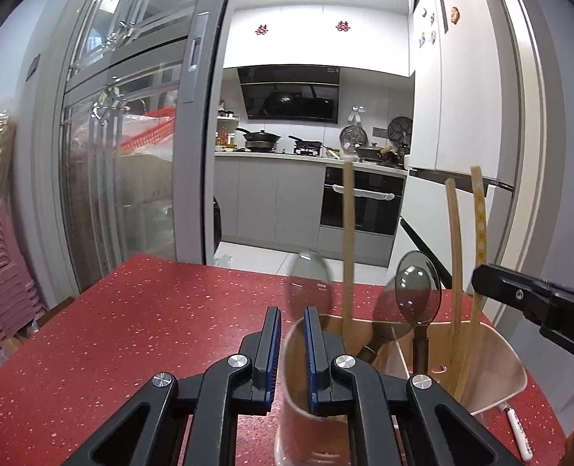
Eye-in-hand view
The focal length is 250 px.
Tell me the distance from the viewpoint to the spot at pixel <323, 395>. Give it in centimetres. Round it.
Roughly 6 cm.
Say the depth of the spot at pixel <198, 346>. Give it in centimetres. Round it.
Roughly 27 cm.
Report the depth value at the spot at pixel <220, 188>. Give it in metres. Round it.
Roughly 1.99 m.
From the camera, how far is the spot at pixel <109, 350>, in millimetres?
Roughly 227 mm.
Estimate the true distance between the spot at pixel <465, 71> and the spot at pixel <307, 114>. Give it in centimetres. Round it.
Roughly 176 cm.
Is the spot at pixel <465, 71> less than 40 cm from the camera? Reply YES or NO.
NO.
